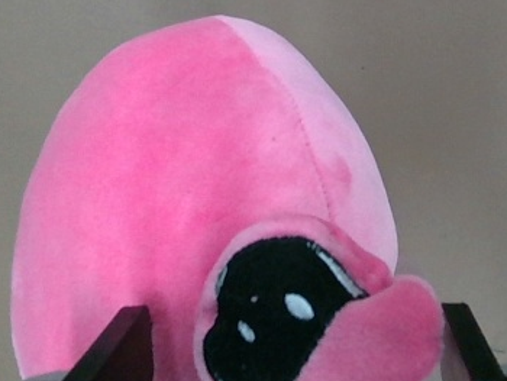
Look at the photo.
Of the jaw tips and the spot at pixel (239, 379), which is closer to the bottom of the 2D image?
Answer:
the spot at pixel (239, 379)
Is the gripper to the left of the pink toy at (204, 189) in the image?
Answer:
nope
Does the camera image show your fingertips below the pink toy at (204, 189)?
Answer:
yep
